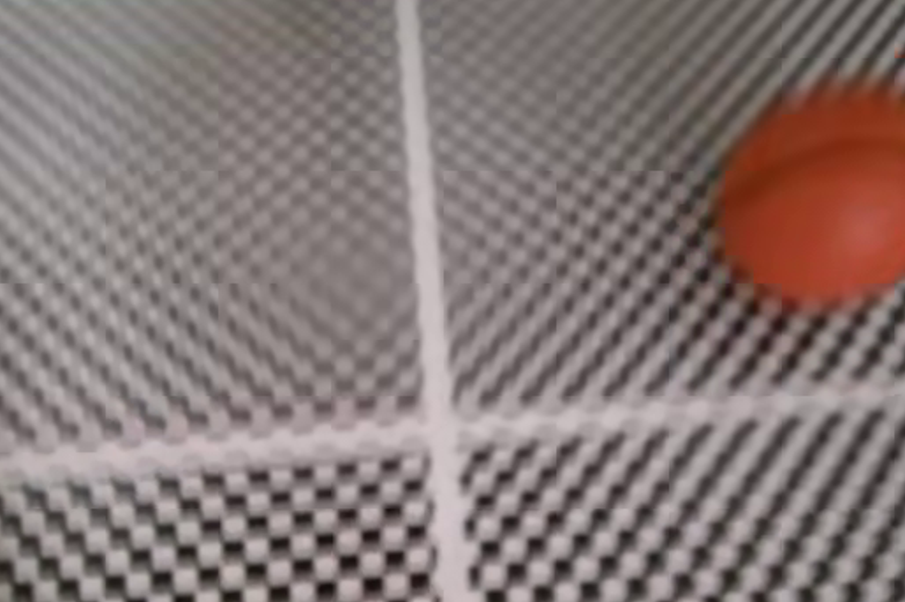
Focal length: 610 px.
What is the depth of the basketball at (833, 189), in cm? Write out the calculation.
Real span ≈ 6.0 cm
Opposite edges: (810, 94), (860, 294)
Apparent span = √((860 - 810)² + (294 - 94)²) = 206 px
Distance from the camera = focal length × real span / apparent span = 610 × 6.0 / 206 = 17.8 cm
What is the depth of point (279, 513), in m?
0.180
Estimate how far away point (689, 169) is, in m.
0.224
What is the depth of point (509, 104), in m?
0.232
